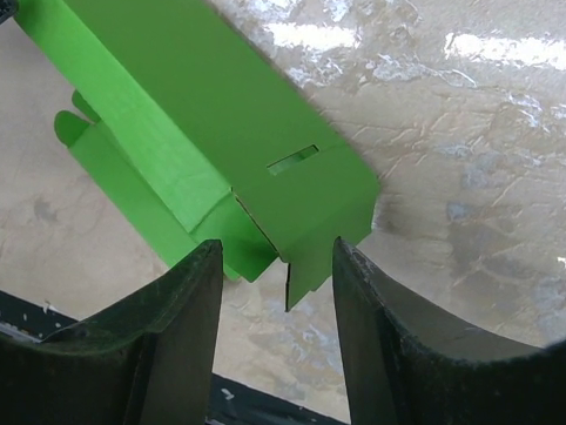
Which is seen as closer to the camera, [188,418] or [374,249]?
[188,418]

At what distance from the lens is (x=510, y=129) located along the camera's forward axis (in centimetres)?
19.3

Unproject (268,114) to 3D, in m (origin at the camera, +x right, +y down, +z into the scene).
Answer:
(-0.006, -0.041, 0.191)

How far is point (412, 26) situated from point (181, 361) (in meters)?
0.174

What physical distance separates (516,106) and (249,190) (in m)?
0.119

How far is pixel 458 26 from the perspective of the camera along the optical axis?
0.193 m

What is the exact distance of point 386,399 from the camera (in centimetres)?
7.5

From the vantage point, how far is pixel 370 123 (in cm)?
21.5

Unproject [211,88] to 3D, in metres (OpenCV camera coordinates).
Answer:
(-0.028, -0.049, 0.182)

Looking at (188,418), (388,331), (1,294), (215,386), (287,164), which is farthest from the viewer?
(1,294)

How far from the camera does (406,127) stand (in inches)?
8.22

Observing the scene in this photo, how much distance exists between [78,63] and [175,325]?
5.08 inches

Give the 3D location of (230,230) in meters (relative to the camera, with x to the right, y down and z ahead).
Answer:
(-0.018, 0.006, 0.156)

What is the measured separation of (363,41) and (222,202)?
11.0 centimetres

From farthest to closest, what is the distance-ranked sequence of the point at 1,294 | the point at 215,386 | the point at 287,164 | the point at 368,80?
the point at 1,294 → the point at 215,386 → the point at 368,80 → the point at 287,164

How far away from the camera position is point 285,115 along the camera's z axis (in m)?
0.198

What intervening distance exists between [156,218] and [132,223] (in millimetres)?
17

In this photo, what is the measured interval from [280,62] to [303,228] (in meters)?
0.103

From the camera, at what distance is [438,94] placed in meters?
0.201

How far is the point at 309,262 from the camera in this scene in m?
0.169

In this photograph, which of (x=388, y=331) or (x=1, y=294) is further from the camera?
(x=1, y=294)

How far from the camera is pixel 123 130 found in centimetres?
16.6

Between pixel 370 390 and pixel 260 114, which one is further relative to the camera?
pixel 260 114
